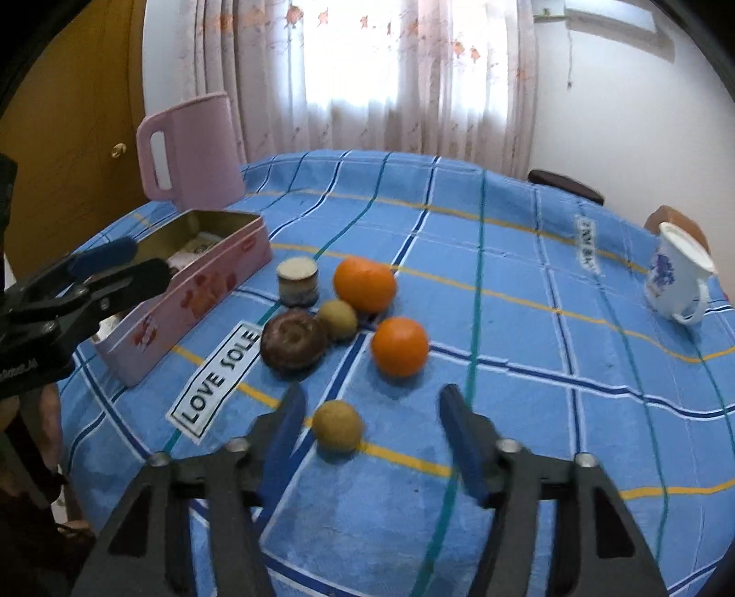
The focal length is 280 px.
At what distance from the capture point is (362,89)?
3.156 feet

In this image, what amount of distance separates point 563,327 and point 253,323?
0.25 metres

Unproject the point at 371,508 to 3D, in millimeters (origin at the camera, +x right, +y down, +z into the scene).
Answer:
(0, 89, 109)

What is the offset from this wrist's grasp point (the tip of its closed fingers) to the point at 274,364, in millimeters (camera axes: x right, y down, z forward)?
(-58, -8, 28)

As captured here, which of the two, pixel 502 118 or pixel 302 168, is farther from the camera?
pixel 502 118

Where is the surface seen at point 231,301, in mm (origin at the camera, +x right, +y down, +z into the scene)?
(-120, -13, 223)

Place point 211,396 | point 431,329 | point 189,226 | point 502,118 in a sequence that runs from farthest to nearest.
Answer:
1. point 502,118
2. point 189,226
3. point 431,329
4. point 211,396

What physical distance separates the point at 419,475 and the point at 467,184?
0.36 m

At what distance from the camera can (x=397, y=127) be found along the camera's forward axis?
1177 millimetres

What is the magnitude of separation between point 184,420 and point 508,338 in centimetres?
22.6

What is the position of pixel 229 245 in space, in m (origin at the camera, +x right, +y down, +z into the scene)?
(-0.122, -0.061, 0.218)

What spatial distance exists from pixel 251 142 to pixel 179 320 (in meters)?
1.00

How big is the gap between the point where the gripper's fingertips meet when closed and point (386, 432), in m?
0.03

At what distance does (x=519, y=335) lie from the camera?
0.19 meters

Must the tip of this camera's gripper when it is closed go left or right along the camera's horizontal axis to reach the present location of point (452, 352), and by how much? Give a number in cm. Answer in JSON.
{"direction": "right", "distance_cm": 5.3}

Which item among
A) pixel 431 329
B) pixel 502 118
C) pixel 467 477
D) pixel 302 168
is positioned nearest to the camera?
pixel 467 477

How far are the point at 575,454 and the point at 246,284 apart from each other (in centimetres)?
28.6

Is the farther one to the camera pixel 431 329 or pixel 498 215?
pixel 498 215

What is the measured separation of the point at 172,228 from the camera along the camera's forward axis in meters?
0.28

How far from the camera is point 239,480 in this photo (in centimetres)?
5.8

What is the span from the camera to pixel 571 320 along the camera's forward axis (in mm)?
199

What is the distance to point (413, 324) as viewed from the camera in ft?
0.53

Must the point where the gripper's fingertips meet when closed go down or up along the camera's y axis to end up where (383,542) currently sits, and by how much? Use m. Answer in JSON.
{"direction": "down", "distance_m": 0.064}

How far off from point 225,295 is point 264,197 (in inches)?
10.67

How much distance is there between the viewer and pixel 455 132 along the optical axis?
53.68 inches

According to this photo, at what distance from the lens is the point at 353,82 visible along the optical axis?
928 mm

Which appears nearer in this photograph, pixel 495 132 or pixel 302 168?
pixel 302 168
